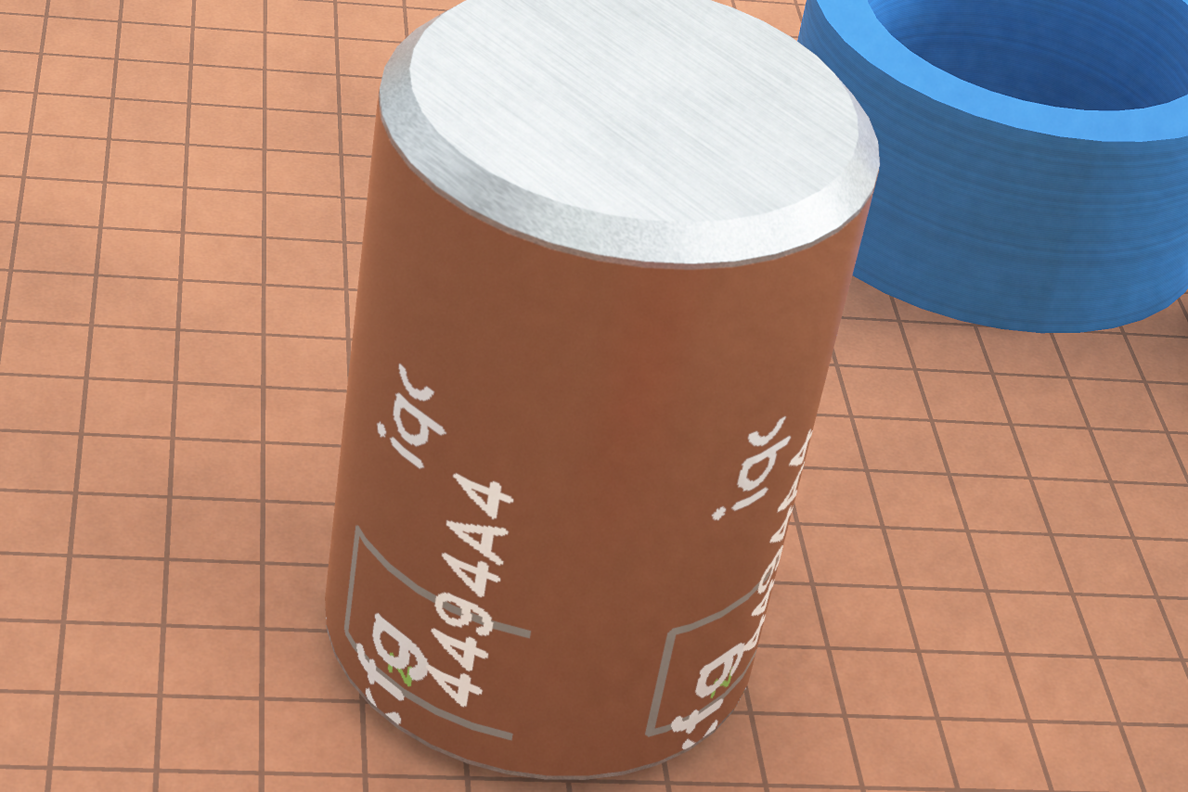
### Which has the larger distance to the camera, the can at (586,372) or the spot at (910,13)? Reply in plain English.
The spot at (910,13) is farther.

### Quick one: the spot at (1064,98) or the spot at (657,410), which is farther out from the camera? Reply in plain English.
The spot at (1064,98) is farther.

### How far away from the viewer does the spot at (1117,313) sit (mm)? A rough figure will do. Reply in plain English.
About 527 mm from the camera.

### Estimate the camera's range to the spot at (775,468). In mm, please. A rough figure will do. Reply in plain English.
About 375 mm.

